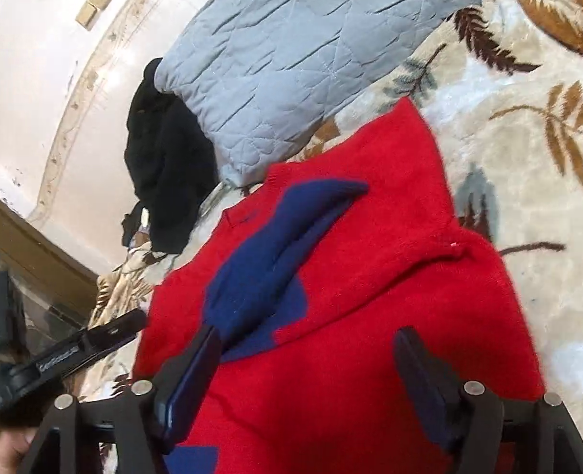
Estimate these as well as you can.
Is a grey quilted pillow visible? Yes or no?

yes

Find a red sweater. Give the pixel, then the depth in cm.

(x=347, y=294), 18 centimetres

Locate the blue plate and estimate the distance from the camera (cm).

no blue plate in view

